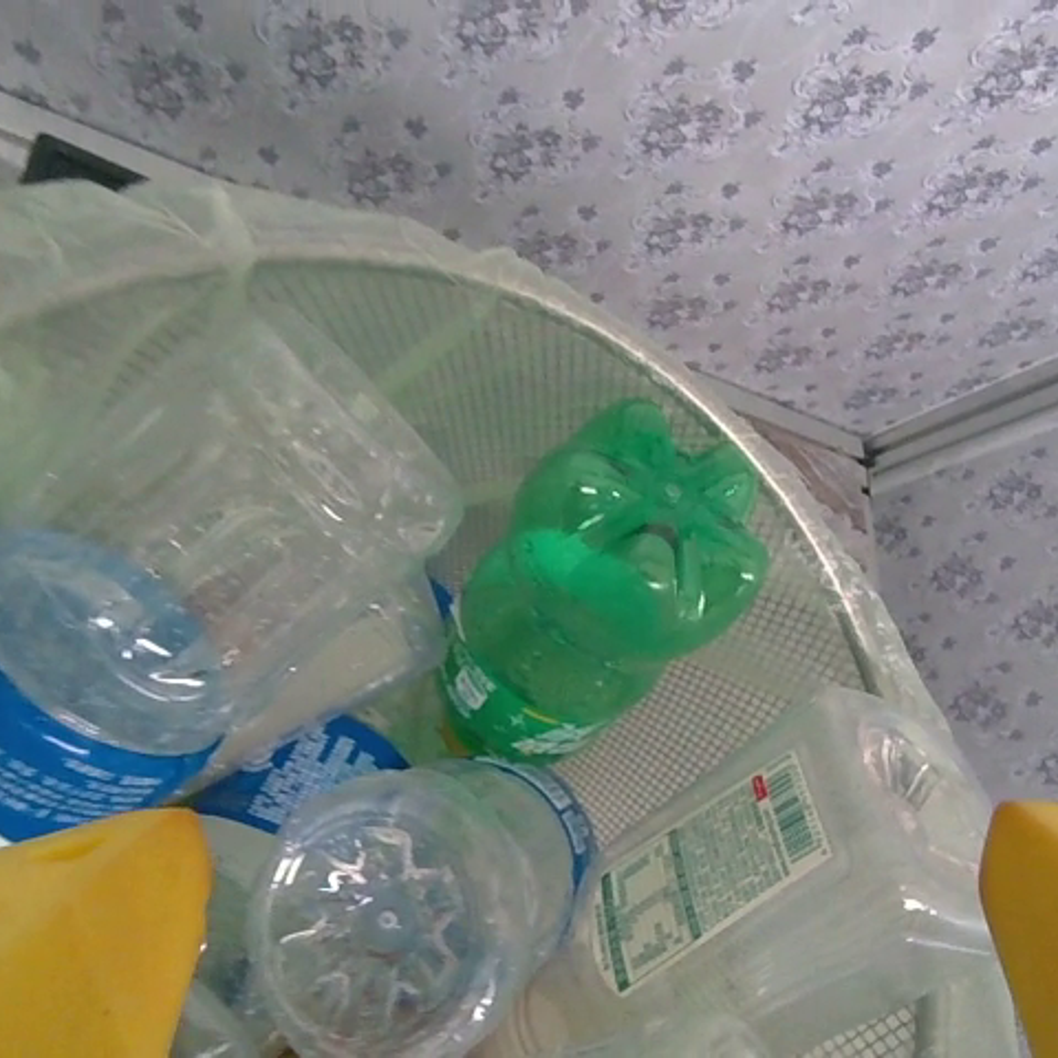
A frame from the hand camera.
Q1. Let me know the length of the green bottle. Reply in plain English.
A1. 0.110 meters, roughly.

Q2. Tell me if the green bottle would slide into a 0.031 meters opening without touching the sides.
A2. No.

